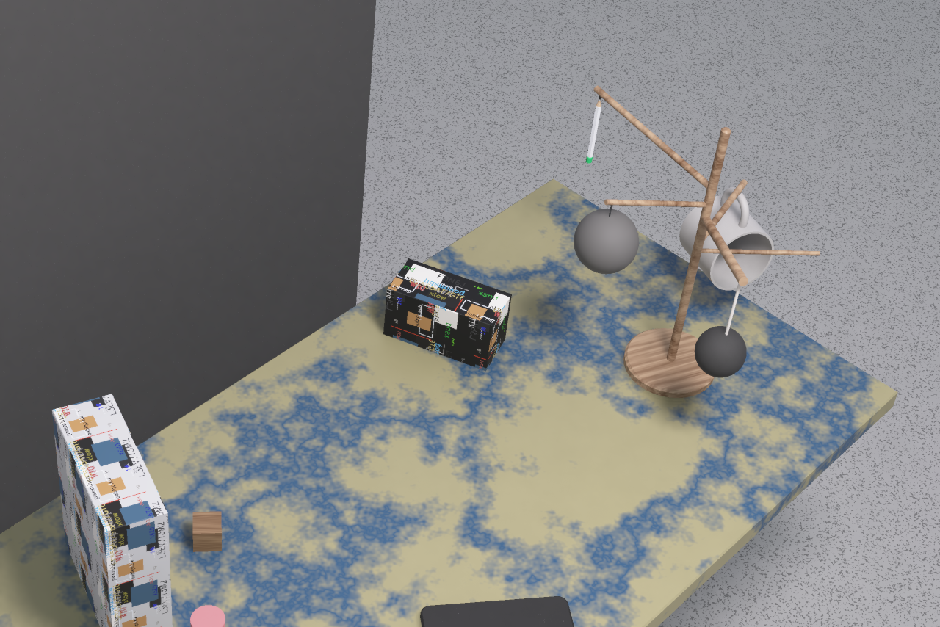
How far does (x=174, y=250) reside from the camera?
2401mm

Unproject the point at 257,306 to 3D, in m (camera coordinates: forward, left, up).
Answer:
(2.634, 0.327, 0.011)

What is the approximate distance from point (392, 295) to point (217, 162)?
45.3 centimetres

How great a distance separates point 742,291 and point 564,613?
1459 millimetres

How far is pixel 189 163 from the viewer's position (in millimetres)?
2325

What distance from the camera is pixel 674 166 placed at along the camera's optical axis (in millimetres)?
3415

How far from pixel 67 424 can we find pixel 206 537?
0.734 feet

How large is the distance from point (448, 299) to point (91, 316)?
0.57m

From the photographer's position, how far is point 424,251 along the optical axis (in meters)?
3.15

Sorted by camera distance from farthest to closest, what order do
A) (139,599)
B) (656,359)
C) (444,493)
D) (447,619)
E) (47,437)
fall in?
1. (47,437)
2. (656,359)
3. (444,493)
4. (447,619)
5. (139,599)

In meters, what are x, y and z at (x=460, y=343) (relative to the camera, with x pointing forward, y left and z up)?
(2.054, 0.012, -0.036)

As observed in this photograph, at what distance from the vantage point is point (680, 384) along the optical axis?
6.763ft

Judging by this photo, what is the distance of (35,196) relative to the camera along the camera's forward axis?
2129 millimetres

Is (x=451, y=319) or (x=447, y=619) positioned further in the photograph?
(x=451, y=319)

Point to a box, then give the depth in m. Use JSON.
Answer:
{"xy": [112, 516], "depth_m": 1.587}

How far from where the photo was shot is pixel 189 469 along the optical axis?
6.261 feet

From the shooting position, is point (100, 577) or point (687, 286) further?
point (687, 286)

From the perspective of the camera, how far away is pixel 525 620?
5.868 ft
